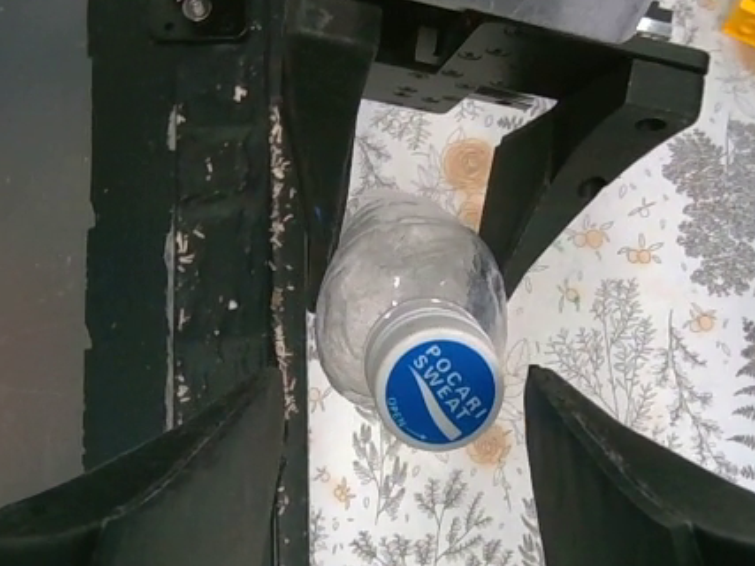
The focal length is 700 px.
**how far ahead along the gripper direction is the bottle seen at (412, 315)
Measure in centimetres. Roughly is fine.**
2 centimeters

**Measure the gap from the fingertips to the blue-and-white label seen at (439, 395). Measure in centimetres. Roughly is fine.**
1 centimeter

